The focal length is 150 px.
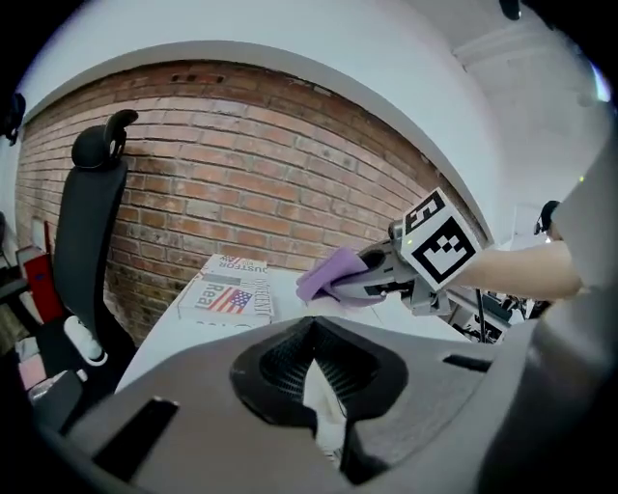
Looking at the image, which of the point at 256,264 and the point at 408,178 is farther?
the point at 408,178

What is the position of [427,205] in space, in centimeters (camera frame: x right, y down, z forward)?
(13.0, -4.6, 13.4)

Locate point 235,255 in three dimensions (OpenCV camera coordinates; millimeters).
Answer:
(-260, 33, 470)

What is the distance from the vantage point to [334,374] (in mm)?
74

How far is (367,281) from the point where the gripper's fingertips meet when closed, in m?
0.092

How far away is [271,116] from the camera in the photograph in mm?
383

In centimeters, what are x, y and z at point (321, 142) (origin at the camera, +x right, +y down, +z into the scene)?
(3.7, -36.7, 45.2)

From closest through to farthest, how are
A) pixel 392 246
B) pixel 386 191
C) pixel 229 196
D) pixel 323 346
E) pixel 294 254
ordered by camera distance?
pixel 323 346
pixel 392 246
pixel 229 196
pixel 294 254
pixel 386 191

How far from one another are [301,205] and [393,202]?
1.418 ft

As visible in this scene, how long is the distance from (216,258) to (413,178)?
2.992ft

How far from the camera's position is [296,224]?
1.660 feet

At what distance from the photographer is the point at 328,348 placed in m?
0.081

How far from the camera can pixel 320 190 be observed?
0.499 m

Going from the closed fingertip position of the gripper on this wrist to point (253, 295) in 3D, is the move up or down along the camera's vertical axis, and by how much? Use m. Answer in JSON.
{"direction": "down", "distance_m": 0.050}

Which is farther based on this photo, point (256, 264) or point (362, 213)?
point (362, 213)

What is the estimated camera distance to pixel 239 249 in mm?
470

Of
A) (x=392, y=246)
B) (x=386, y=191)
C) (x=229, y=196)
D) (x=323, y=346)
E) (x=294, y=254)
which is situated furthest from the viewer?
(x=386, y=191)

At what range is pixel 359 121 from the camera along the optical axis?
0.462 m

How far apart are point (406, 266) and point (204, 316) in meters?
0.309

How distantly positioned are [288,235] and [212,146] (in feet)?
1.293

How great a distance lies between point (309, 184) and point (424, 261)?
0.444 metres

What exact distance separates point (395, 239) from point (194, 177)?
0.558m

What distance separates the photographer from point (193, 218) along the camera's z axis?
399mm

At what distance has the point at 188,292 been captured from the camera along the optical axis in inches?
8.58

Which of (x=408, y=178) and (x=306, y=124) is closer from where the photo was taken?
(x=306, y=124)

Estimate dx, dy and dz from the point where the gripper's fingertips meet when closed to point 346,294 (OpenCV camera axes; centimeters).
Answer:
(4.6, 2.1, 10.0)

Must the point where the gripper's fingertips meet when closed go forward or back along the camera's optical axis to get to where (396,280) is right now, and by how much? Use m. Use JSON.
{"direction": "forward", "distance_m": 0.037}
